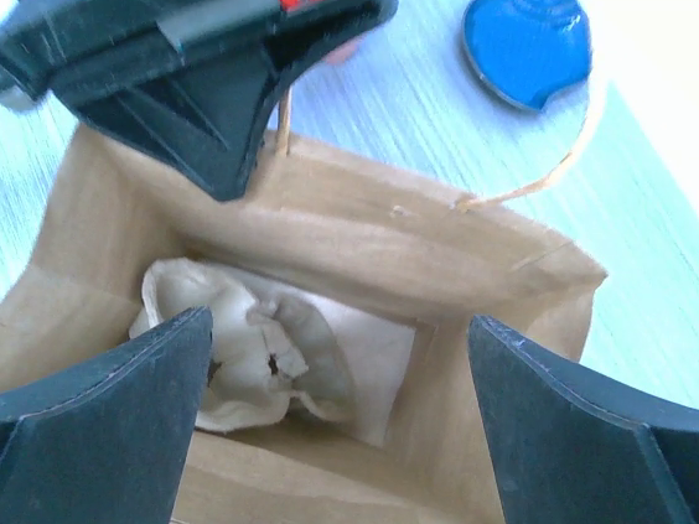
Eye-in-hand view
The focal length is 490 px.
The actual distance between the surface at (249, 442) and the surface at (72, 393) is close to 171 millimetres.
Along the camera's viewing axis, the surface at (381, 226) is 214 millimetres out.
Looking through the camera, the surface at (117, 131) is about 154 millimetres away.
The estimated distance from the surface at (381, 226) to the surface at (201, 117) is 90 millimetres.
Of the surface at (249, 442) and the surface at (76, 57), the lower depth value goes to the surface at (76, 57).
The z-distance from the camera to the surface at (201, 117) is 156 millimetres.
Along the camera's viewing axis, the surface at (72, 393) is 83 millimetres out.
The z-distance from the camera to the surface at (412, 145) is 506 millimetres.
